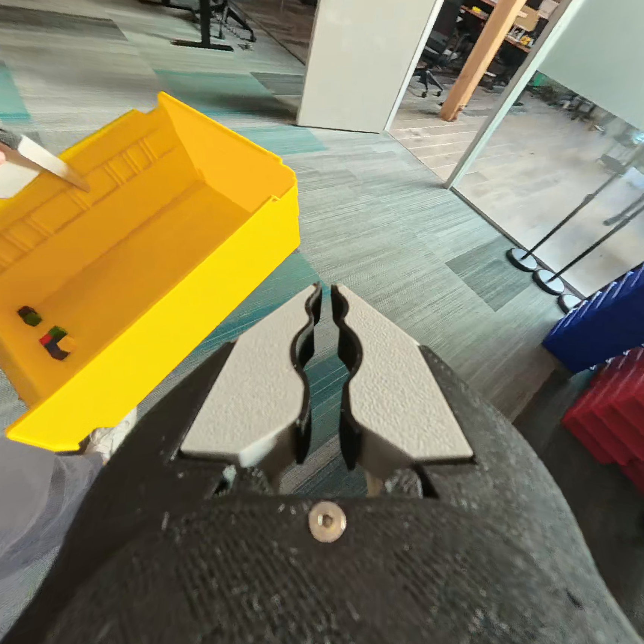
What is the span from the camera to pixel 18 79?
1.94 meters

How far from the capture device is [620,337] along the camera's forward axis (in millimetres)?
1533

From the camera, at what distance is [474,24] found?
396.3 centimetres

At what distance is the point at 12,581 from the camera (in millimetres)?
800

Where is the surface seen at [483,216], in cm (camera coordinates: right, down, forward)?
(140.5, -93.0, 257.5)

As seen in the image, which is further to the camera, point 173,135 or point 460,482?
point 173,135

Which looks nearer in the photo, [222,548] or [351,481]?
[222,548]

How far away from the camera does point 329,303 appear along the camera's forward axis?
1.54 meters

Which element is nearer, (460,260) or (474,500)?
(474,500)

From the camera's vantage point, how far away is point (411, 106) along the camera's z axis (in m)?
3.60

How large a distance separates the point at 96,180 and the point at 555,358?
2.27m

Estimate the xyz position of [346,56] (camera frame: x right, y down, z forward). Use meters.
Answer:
(0.186, -2.050, 2.246)

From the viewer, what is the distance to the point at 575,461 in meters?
1.46

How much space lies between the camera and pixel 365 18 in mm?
2089

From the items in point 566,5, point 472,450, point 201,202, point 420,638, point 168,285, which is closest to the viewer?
point 420,638

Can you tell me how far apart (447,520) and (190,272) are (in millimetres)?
245

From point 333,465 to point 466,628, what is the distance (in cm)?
123.3

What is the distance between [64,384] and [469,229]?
2708 mm

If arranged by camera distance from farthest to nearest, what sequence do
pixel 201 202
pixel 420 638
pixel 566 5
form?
pixel 566 5 > pixel 201 202 > pixel 420 638

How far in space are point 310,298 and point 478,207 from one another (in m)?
3.04

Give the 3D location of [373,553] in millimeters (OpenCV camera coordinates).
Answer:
(8, 35, 47)

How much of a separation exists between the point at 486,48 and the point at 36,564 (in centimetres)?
484.6

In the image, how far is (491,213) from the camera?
8.552 ft
